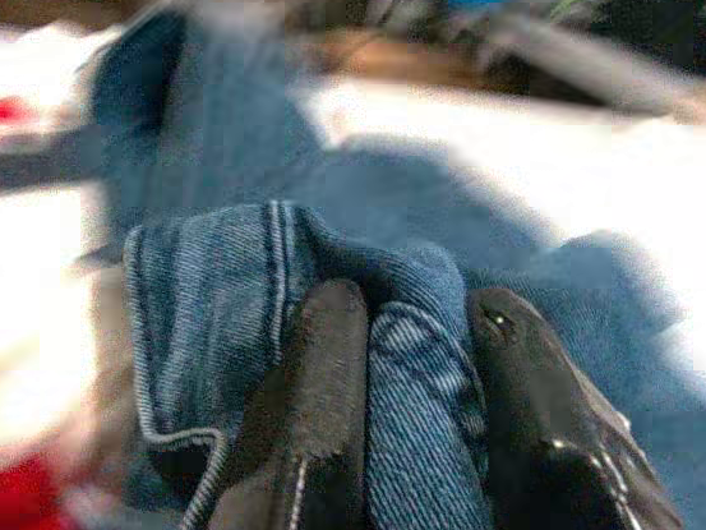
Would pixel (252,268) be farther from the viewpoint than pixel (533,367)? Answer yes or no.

yes

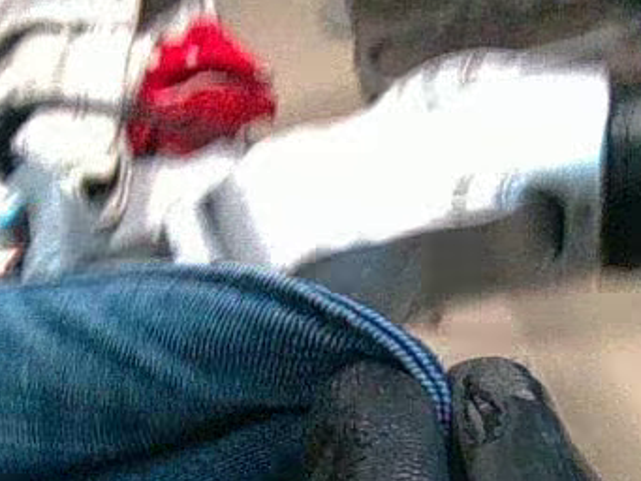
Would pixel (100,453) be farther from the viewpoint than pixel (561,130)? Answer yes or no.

no

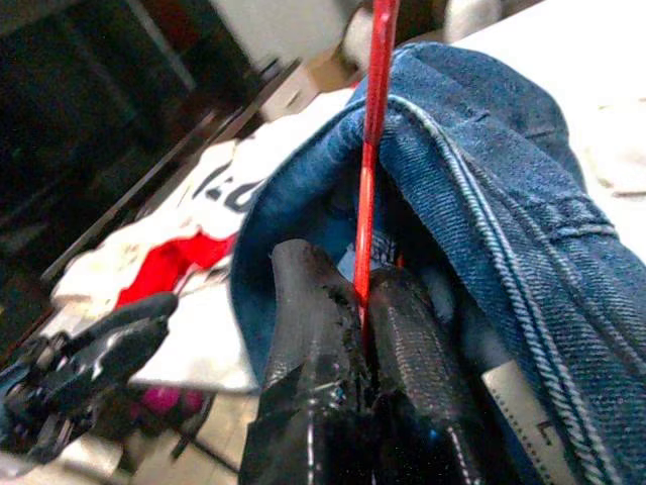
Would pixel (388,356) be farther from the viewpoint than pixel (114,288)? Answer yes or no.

no

